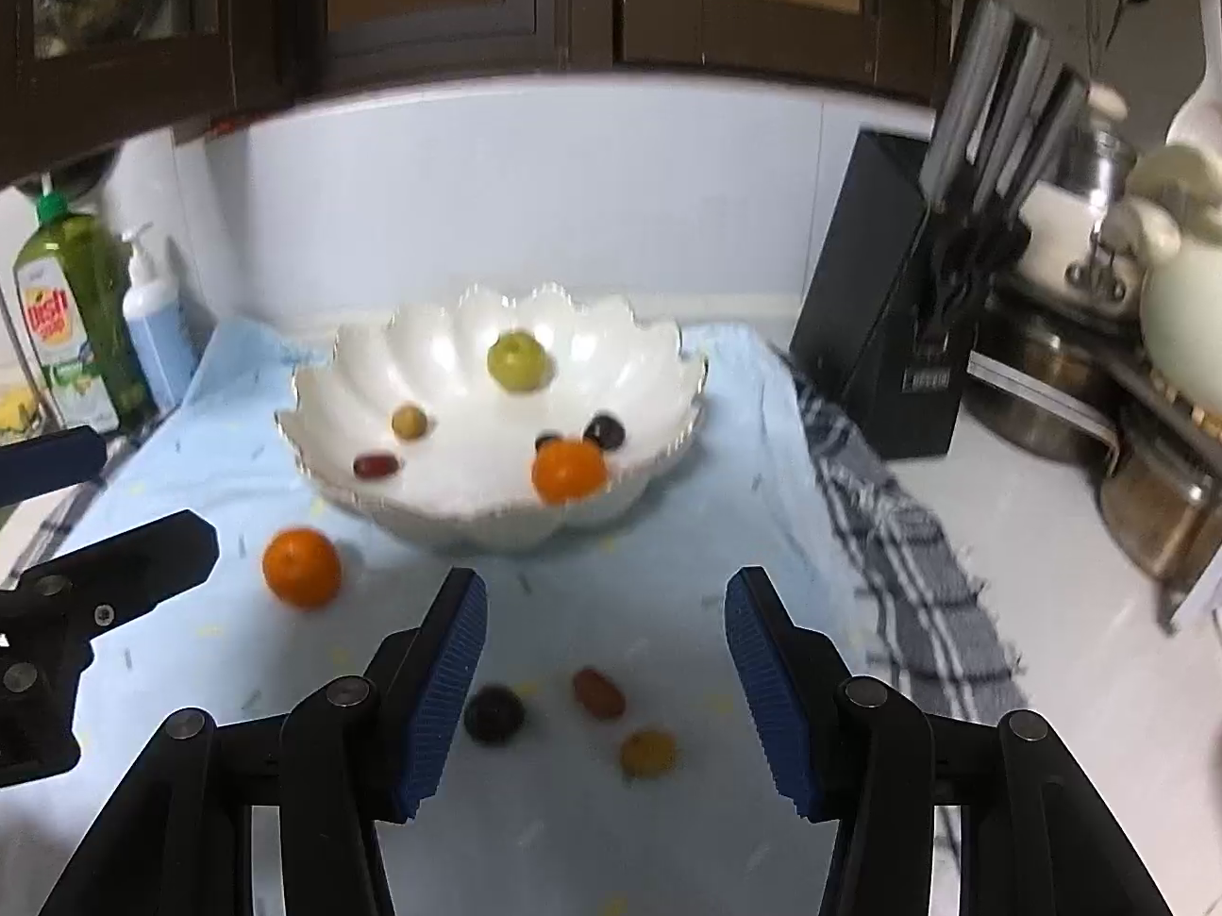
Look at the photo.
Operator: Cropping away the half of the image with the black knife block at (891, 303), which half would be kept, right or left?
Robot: Left
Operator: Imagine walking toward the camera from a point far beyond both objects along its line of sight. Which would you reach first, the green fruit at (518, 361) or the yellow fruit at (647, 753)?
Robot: The green fruit
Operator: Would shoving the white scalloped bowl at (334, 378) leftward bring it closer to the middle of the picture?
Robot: No
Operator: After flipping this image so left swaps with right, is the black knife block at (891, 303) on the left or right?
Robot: Left
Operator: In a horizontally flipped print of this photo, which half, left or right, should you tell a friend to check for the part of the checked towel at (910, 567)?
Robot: Left
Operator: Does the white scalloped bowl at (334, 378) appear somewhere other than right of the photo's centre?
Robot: Yes
